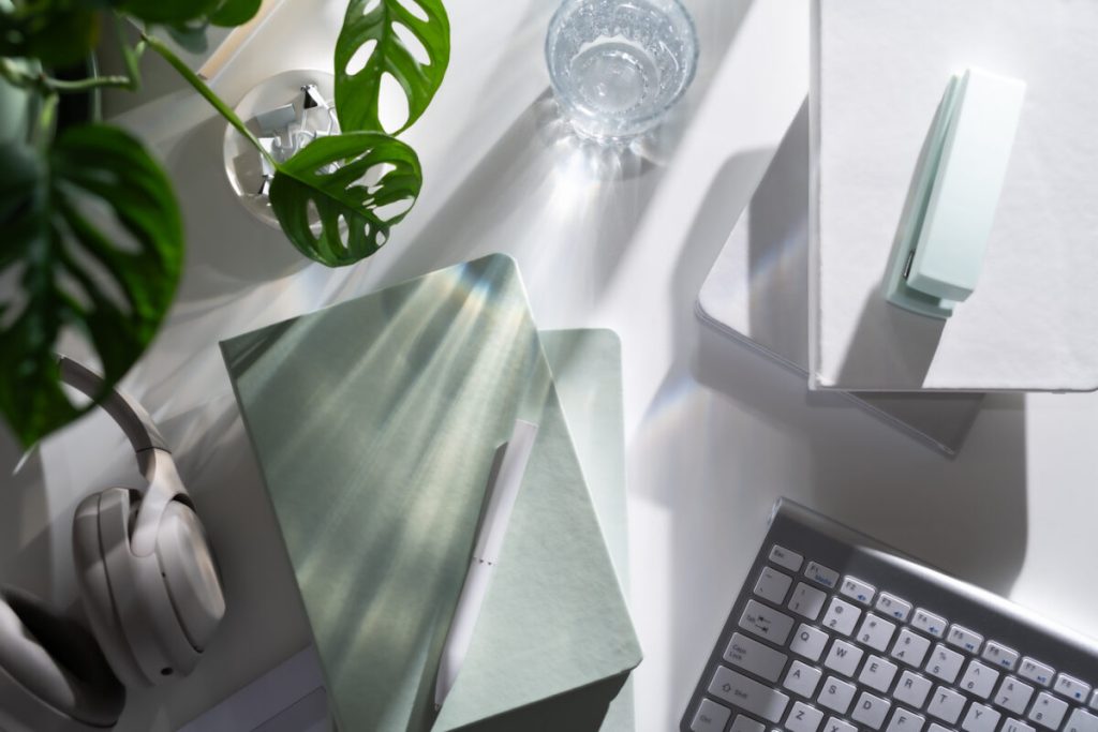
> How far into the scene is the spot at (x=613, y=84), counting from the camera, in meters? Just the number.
0.793
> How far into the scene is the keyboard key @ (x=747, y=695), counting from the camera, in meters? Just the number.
0.733
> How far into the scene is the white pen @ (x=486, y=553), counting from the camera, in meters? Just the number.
0.689
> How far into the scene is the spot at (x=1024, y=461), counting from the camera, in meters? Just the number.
0.771
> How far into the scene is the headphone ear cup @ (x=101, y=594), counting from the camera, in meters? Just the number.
0.664
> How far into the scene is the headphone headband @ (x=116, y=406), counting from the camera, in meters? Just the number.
0.698
